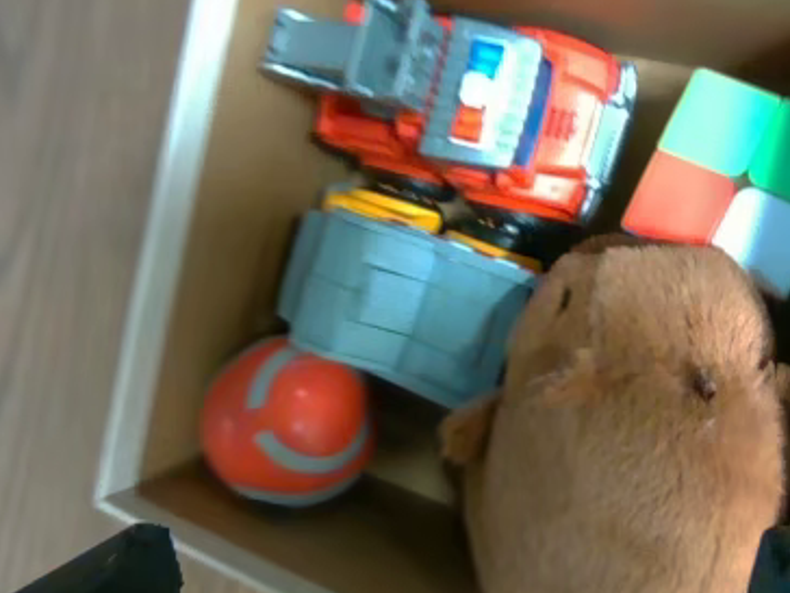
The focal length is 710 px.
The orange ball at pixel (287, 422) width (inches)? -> The orange ball at pixel (287, 422): about 2.2 inches.
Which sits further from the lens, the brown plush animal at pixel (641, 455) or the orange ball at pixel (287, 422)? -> The orange ball is the farther one.
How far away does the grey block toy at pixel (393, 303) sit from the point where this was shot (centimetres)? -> The camera is 21.4 centimetres from the grey block toy at pixel (393, 303).
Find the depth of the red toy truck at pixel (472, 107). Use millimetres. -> It's 200 millimetres away.
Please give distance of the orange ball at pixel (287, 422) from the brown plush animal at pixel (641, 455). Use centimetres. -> approx 11.2 centimetres
